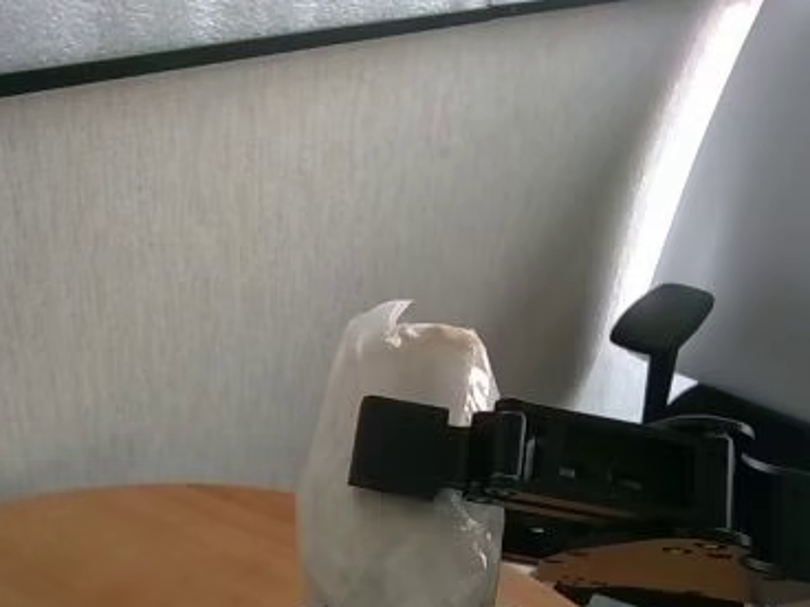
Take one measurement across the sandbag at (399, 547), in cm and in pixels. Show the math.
Real size ≈ 3.9 cm
Edge pixels: (300, 547), (498, 547)
Size in pixels = 498 - 300 = 198 px
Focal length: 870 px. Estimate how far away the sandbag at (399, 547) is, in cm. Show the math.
Distance from the camera = focal length * real size / size in pixels = 870 * 3.9 / 198 = 17.1 cm
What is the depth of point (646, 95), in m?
1.12
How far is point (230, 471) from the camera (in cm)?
74.7
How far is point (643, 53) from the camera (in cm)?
106.1
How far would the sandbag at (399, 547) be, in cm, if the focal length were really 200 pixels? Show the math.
Distance from the camera = focal length * real size / size in pixels = 200 * 3.9 / 198 = 3.9 cm
